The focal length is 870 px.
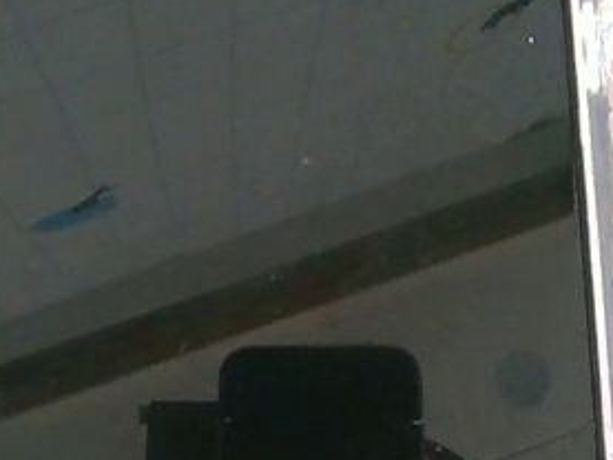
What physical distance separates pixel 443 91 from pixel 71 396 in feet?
0.18

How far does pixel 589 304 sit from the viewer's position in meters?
0.10

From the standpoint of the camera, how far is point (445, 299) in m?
0.10

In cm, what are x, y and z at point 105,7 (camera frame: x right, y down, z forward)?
(-2.4, -2.6, 10.7)

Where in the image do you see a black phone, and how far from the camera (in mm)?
(262, 147), 101 mm

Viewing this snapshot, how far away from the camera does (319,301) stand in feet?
0.32

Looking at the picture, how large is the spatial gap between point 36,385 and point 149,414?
1.3 centimetres

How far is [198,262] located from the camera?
0.319 feet

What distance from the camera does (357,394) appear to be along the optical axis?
0.09 m

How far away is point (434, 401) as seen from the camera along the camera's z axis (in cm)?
9.4

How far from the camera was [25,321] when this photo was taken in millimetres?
96

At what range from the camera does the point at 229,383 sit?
0.09 metres

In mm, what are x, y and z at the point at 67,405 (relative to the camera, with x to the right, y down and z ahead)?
(-26, 19, 93)

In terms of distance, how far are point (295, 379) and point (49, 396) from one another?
0.03 metres
